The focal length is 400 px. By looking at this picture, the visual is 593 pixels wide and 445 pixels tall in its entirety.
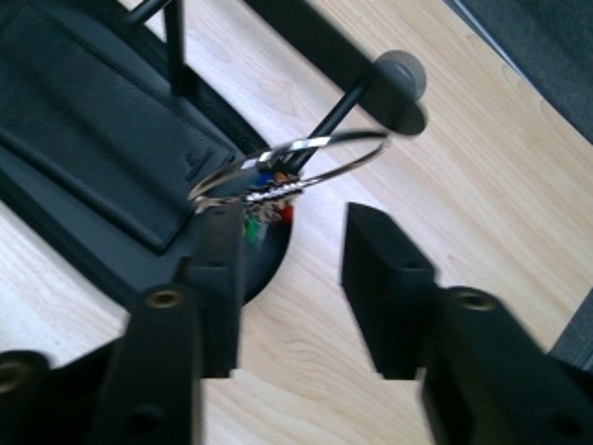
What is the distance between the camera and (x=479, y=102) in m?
0.367

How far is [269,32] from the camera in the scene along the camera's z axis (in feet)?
1.071

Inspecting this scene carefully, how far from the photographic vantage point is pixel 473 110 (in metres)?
0.365

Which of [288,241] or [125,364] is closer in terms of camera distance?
[125,364]

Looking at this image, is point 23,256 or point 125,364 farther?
point 23,256

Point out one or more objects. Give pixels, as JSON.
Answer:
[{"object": "key ring", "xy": [295, 162]}]

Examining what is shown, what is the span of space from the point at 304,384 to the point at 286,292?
7.2 centimetres

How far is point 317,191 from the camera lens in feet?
1.068

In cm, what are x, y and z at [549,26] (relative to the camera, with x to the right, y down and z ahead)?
(76.3, -59.3, 128.5)

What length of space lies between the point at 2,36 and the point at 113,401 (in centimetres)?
33.9

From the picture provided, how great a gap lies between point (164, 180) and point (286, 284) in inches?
4.82

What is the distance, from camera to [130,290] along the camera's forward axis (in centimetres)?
28.3

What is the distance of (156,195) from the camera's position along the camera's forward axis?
29.4 centimetres

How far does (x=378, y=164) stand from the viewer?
13.39 inches

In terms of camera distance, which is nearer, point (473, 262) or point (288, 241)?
point (288, 241)

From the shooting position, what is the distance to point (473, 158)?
361 mm

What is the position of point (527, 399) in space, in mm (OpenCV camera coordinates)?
(28, 22, 52)

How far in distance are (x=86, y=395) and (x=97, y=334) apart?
0.248 meters
